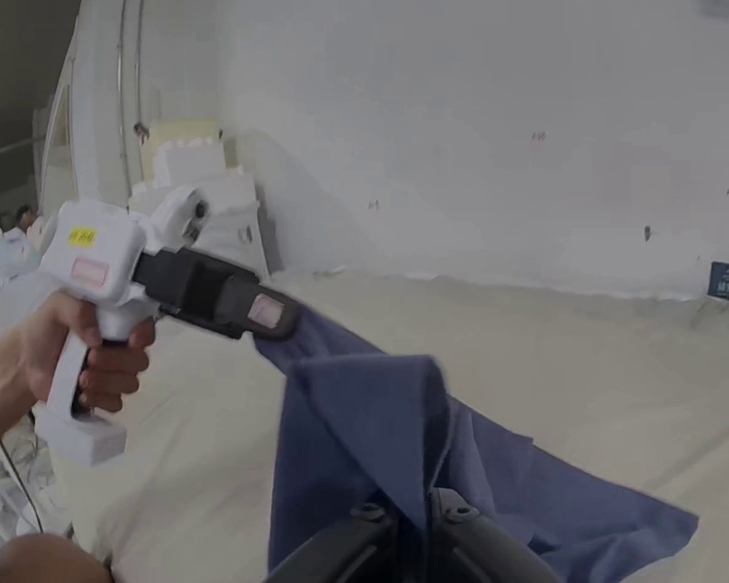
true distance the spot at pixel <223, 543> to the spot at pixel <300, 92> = 1620 mm
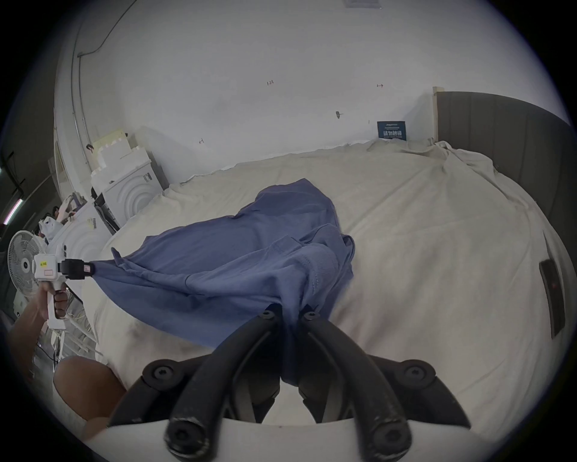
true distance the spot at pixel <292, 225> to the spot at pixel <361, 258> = 120 mm
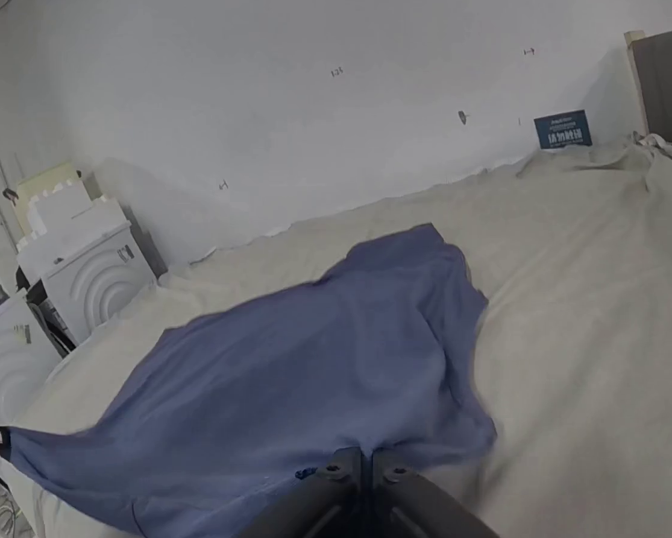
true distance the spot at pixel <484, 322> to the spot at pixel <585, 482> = 197 mm
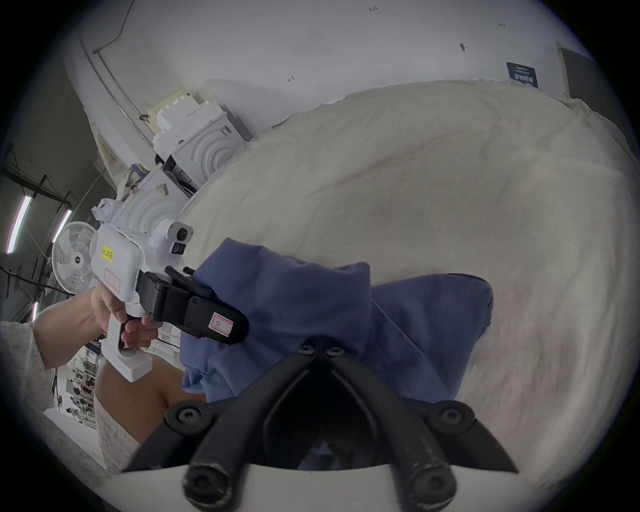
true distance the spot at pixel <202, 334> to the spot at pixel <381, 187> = 241 mm
